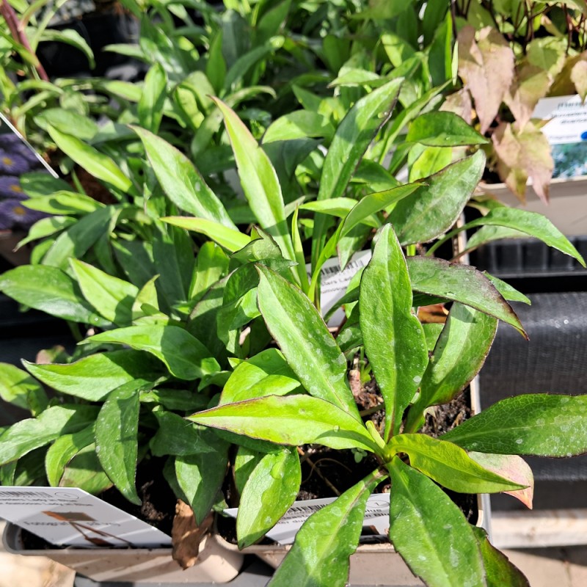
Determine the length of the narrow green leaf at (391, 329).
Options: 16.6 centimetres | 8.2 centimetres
8.2 centimetres
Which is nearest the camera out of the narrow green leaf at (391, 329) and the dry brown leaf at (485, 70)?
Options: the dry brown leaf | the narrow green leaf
the narrow green leaf
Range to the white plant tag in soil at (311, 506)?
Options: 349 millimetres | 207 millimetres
349 millimetres
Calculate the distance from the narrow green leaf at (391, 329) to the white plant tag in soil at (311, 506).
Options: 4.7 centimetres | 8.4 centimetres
8.4 centimetres
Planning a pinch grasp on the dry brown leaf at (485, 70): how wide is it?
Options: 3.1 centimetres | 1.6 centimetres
3.1 centimetres
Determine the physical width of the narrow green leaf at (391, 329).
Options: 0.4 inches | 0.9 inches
0.9 inches
